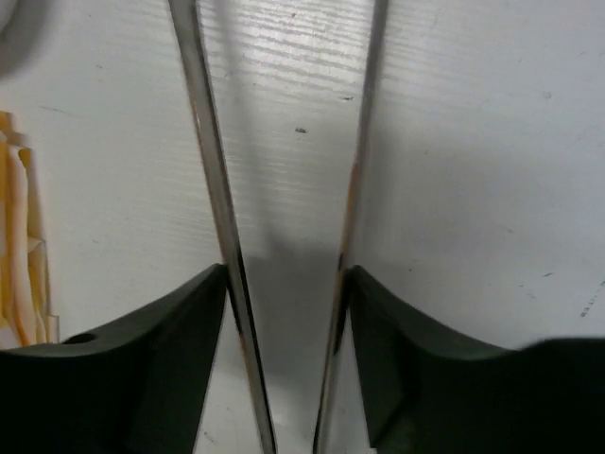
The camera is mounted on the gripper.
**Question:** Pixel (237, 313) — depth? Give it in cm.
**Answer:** 17.7cm.

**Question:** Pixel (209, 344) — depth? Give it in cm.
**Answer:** 12.4cm.

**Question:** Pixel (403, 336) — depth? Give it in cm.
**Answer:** 7.9cm.

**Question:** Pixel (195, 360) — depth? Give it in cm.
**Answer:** 10.8cm.

